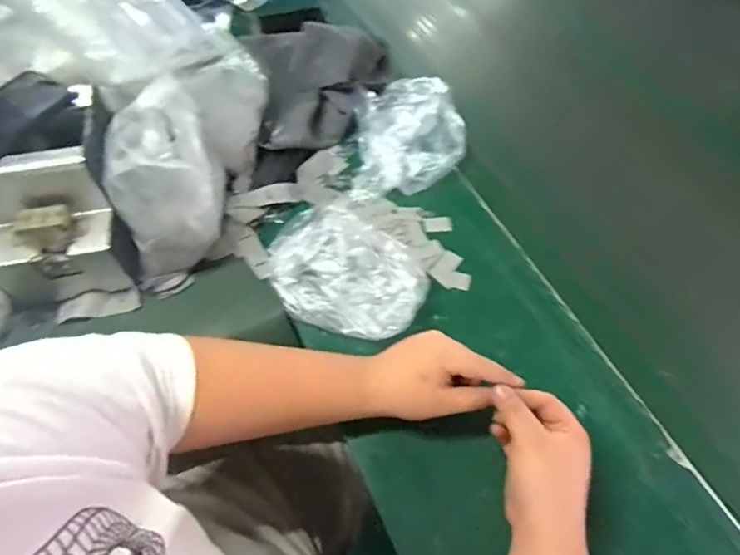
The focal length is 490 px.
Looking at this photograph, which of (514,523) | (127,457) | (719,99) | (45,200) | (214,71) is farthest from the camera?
(719,99)

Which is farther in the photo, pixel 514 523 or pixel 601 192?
pixel 601 192

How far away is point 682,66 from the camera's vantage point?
3.895 feet

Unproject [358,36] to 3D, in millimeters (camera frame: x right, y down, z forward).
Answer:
(-17, -354, 723)

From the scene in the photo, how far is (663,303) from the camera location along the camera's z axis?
1.30 m

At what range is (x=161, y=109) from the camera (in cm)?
52.2

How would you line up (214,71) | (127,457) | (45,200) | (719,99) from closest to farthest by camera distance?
1. (127,457)
2. (45,200)
3. (214,71)
4. (719,99)

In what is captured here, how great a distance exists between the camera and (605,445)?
475 millimetres

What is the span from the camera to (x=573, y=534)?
386 millimetres

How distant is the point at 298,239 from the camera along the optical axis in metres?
0.58

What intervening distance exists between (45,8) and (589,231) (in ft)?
4.33

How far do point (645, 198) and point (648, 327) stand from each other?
1.136 feet

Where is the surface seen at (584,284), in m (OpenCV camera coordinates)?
(0.616, 0.020, 1.415)

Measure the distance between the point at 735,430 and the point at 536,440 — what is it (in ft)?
3.42

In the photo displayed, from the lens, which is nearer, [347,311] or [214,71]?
[347,311]

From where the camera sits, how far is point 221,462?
0.61 metres

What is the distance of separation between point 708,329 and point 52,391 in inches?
54.34

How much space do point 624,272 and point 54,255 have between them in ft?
4.38

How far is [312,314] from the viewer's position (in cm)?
53.7

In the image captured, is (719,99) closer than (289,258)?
No

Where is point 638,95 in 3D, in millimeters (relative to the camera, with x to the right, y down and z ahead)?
(699, -475, 1279)

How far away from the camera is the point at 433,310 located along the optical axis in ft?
1.84

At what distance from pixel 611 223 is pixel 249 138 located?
1.10 metres
